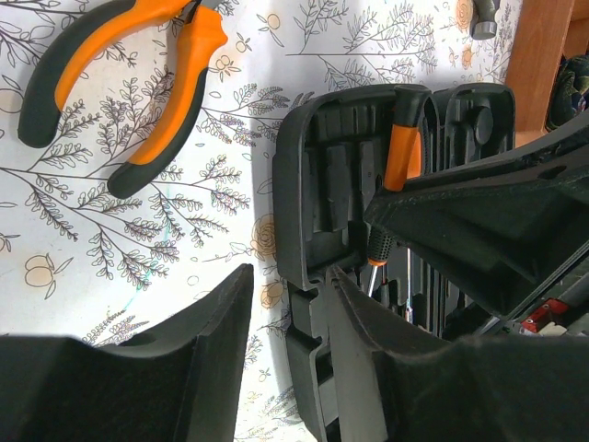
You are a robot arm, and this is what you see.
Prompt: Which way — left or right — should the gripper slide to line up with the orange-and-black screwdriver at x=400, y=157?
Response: Right.

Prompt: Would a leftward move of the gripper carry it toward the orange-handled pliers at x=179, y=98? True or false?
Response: True.

